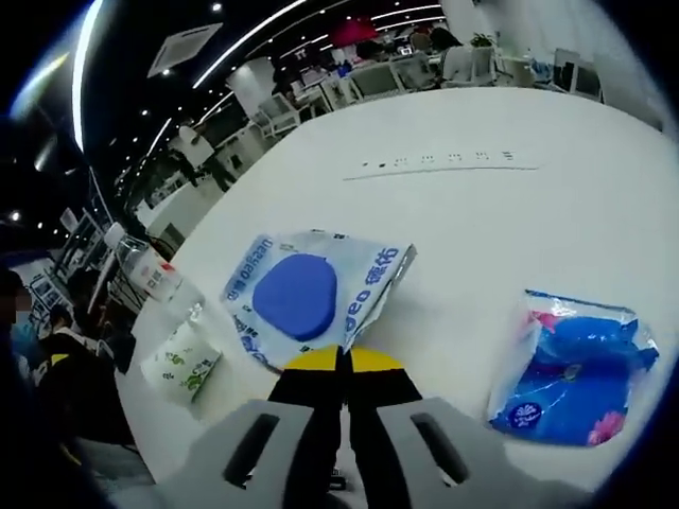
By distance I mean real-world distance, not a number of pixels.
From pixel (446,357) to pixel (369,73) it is two hundred ten centimetres.
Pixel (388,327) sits sixteen centimetres from the camera.
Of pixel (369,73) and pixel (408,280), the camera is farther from pixel (369,73).
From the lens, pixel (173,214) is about one hundred fifty-one centimetres away.
